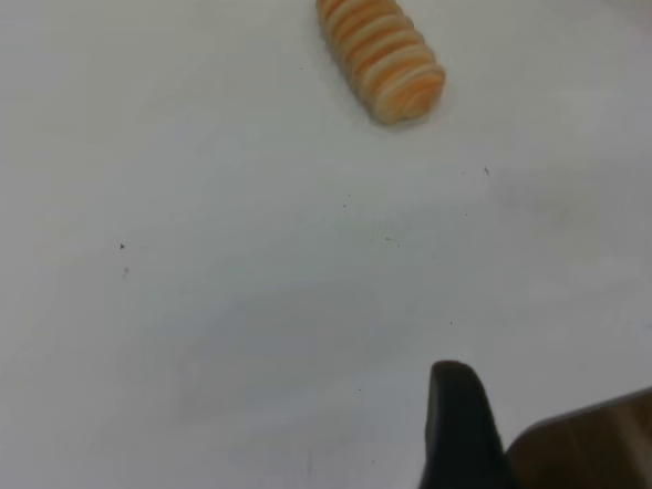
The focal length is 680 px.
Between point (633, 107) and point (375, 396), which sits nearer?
point (375, 396)

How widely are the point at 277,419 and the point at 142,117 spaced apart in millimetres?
274

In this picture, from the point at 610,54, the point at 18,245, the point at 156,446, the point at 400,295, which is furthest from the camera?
the point at 610,54

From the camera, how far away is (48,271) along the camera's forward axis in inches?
19.36

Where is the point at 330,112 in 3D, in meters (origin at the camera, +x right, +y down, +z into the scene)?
(0.004, -0.106, 0.542)

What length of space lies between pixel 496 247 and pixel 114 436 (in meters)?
0.284

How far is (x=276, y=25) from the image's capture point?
0.590 metres

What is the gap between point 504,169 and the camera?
0.504 metres

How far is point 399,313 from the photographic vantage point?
0.456 m

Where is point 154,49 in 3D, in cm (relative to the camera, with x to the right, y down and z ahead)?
(-14.7, -16.8, 58.7)

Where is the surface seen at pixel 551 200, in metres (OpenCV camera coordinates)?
(0.161, -0.031, 0.489)

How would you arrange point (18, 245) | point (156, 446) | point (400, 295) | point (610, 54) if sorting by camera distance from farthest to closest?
point (610, 54), point (18, 245), point (400, 295), point (156, 446)

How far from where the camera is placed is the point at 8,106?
568 mm

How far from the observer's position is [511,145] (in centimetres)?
51.3

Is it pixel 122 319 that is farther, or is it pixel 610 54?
pixel 610 54

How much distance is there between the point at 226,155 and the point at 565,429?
0.310 metres

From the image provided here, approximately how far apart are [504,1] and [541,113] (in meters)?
0.121

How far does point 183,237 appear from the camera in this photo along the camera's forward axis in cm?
49.7

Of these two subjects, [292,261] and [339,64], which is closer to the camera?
[292,261]

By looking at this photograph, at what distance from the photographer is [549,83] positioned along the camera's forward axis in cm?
53.8

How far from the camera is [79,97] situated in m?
0.568

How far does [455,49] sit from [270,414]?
0.331m

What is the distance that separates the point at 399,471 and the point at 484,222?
0.184m
